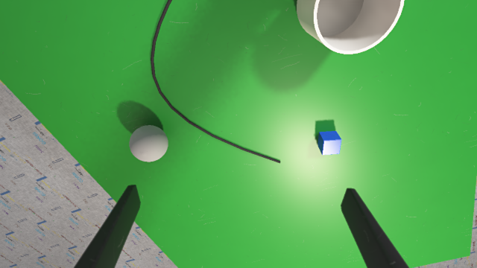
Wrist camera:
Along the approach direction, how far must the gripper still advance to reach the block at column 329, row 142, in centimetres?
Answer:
24.4 centimetres forward.
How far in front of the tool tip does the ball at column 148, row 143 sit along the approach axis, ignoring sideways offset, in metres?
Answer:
Around 0.224 metres to go.
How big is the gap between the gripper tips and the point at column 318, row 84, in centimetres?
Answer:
Approximately 30.4 centimetres.
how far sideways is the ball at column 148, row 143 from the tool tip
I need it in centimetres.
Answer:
It comes to 13.0 centimetres to the left.
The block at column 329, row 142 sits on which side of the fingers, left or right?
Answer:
Right, I think.
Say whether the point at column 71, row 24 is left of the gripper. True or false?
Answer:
True
